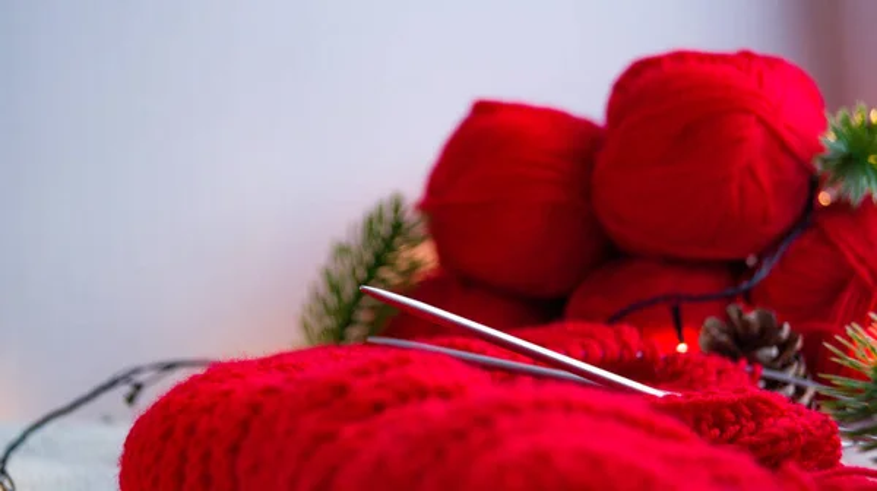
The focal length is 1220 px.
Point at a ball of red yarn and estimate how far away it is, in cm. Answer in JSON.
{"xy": [706, 154], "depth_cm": 45.3}
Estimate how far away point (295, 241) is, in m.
0.649
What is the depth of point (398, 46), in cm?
65.2
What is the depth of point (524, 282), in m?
0.535
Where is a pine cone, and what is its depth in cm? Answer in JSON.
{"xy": [760, 348], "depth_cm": 43.6}
